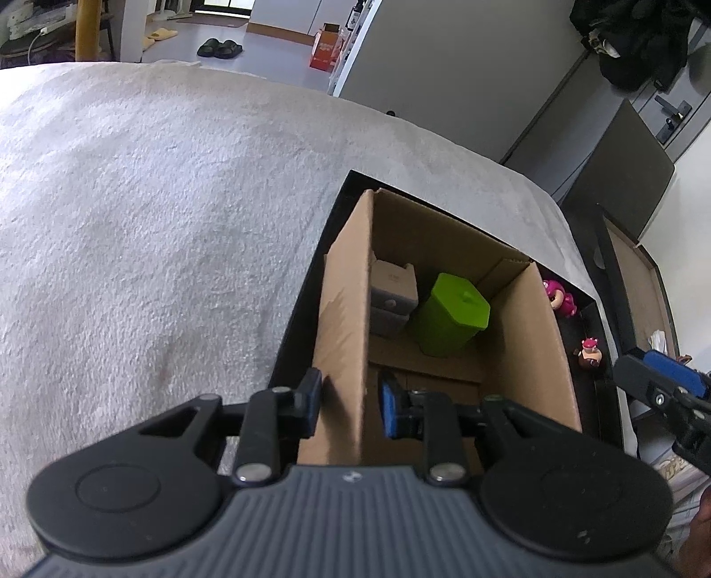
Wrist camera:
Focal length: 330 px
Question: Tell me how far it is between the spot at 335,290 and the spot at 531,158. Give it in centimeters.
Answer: 154.9 centimetres.

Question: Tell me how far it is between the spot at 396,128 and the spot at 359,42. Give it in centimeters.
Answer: 98.9 centimetres.

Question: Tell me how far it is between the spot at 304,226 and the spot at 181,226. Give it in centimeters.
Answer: 11.2 centimetres.

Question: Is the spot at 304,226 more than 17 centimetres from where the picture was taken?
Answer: Yes.

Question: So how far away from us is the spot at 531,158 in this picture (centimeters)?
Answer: 129.7 centimetres.

